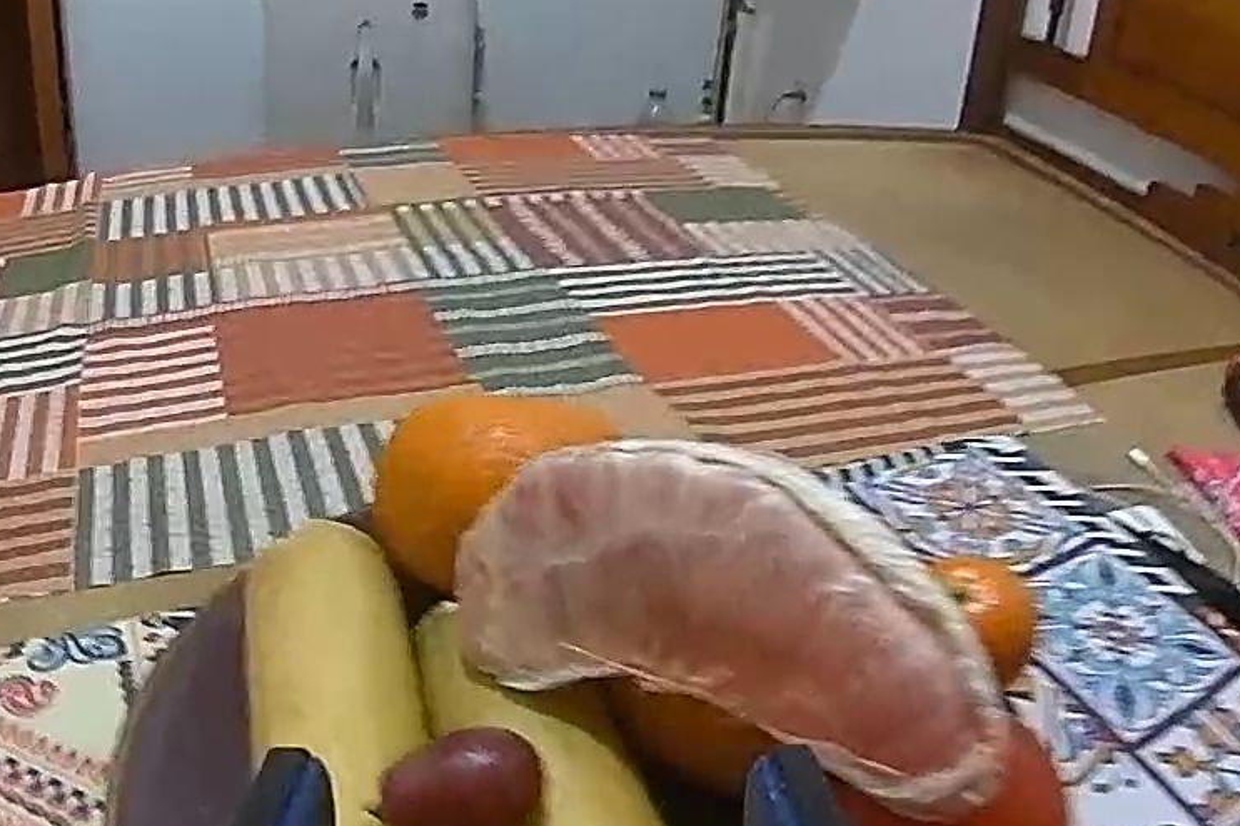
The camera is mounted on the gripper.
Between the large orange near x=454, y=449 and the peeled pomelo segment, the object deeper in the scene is the large orange.
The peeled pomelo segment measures 4.1 cm across.
